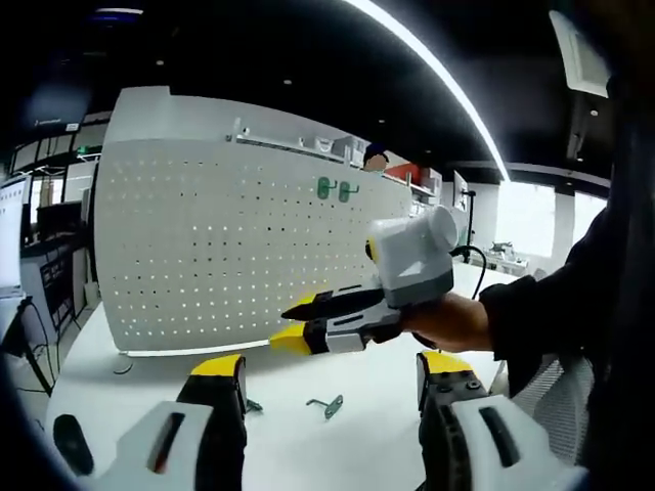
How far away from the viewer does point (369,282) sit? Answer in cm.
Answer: 23.8 cm
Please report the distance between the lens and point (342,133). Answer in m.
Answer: 3.253 m
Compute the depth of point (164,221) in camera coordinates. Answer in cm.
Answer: 25.9 cm
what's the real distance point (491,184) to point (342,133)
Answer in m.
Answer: 3.879 m
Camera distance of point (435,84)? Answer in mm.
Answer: 1831 mm
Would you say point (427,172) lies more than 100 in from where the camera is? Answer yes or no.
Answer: yes
